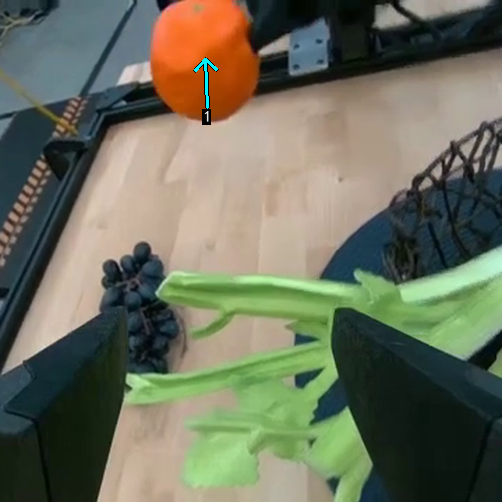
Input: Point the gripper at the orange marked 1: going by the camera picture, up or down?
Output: up
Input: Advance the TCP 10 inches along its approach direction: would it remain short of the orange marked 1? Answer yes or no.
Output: no
